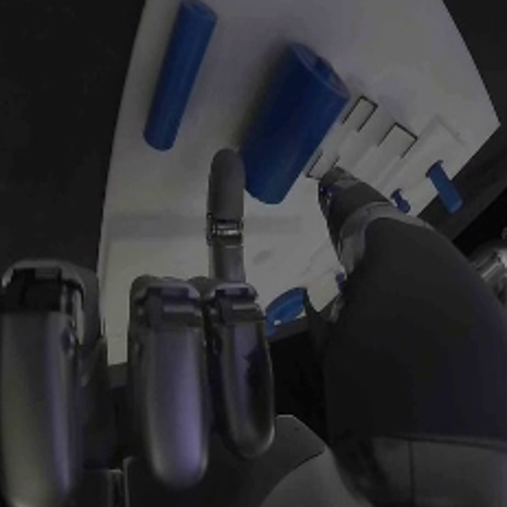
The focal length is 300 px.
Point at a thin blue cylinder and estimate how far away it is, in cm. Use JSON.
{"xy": [178, 71], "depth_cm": 9.2}
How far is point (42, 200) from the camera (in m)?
0.12
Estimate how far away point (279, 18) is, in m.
0.10
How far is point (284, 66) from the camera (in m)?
0.11
